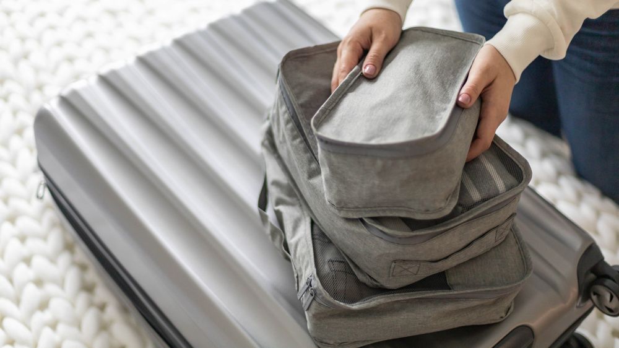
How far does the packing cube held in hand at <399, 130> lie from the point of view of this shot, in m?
About 0.816 m
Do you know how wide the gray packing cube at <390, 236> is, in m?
About 0.233 m
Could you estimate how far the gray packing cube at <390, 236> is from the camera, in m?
About 0.834 m
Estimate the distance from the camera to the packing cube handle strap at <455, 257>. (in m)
About 0.864 m
